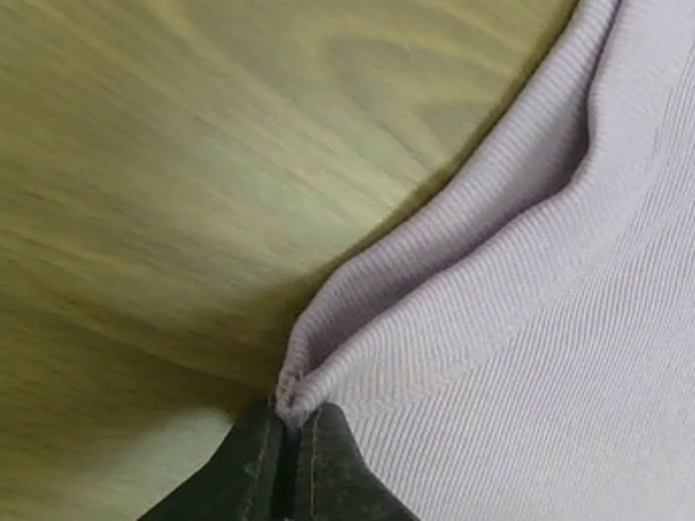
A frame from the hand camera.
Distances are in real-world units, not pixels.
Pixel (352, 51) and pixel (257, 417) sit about 70 millimeters from each other.
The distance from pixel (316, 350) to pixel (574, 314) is 63 millimeters.
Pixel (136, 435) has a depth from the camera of 149 millimeters.
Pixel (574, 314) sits 181 millimeters from the camera.
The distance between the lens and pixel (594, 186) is 173 millimeters.
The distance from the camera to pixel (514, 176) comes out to 167 millimeters.
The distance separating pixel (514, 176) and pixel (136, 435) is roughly 93 millimeters.
